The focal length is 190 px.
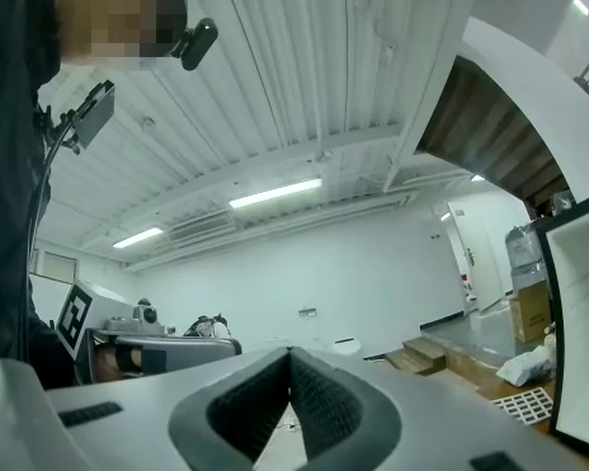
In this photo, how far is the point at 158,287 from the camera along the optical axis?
12.201ft

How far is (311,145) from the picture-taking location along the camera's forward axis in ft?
7.06

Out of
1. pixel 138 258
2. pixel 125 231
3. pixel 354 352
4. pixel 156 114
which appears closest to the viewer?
pixel 156 114

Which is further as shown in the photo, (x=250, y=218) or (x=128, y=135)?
(x=250, y=218)

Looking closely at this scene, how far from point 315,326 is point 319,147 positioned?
2674 millimetres

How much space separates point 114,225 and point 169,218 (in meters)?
0.90

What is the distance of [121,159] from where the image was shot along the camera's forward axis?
1.64 m

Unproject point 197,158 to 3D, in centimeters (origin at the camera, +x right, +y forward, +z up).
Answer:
(-110.1, 202.8, 91.1)

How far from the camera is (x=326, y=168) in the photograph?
2692 mm

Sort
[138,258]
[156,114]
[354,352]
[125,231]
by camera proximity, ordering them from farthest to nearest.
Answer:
[138,258]
[125,231]
[354,352]
[156,114]

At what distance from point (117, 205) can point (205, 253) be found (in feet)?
6.30

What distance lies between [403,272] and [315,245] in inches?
64.02

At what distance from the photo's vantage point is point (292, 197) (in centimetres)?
327.4

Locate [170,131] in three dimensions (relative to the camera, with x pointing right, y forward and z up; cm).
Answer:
(-119.6, 160.7, 105.4)

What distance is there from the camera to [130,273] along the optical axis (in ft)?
12.17

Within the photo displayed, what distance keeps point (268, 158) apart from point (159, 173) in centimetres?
133.7

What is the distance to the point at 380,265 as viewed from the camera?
3169 millimetres

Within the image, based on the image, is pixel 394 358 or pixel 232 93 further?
pixel 394 358

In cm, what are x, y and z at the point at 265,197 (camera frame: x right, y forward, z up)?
(-36.1, 243.5, 48.8)

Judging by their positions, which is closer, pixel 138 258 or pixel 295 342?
pixel 295 342

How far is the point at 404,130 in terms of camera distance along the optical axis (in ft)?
6.20

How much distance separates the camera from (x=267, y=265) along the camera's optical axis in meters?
3.50

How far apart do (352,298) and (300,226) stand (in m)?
1.59
